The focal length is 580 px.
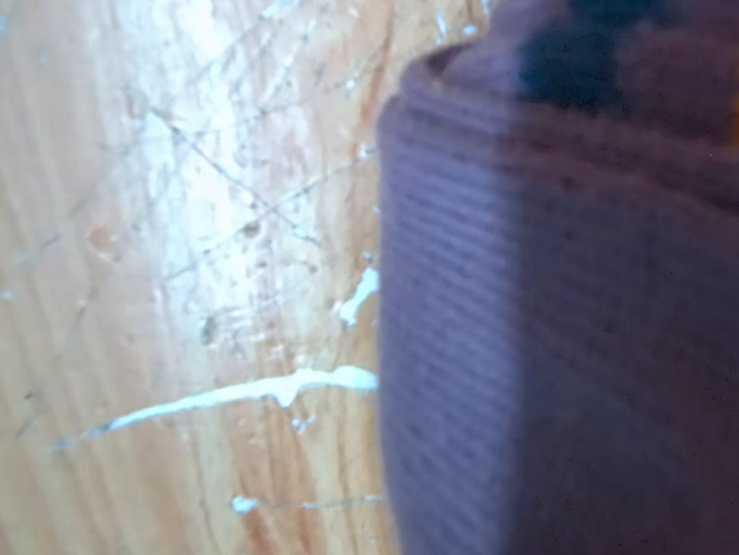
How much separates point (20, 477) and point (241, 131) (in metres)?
0.07

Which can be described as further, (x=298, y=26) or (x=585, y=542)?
(x=298, y=26)

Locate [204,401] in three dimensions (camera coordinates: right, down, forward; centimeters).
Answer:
(-2.6, 1.8, 11.3)

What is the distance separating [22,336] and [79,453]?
0.072ft

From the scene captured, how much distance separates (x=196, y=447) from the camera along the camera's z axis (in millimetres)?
118

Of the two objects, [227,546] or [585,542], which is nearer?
[585,542]

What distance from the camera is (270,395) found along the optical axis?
0.11 meters

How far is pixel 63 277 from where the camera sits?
0.11 m

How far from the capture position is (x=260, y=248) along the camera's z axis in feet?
0.33

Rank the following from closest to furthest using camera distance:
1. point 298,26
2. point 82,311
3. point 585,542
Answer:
point 585,542, point 298,26, point 82,311

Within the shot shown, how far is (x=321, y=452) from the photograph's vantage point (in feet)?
0.38

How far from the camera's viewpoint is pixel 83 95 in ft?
0.30

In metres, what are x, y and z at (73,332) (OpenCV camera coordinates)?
(-0.045, 0.007, 0.110)

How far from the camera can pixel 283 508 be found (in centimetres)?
12.2

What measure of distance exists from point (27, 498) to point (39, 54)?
73 millimetres

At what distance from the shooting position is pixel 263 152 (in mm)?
93

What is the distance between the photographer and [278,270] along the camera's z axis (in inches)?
4.00

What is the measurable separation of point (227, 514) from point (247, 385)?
0.086ft

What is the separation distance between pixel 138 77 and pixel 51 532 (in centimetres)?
8.0

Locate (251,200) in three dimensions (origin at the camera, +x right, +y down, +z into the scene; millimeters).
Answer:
(-17, -12, 97)

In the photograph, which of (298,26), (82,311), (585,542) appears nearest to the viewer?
(585,542)
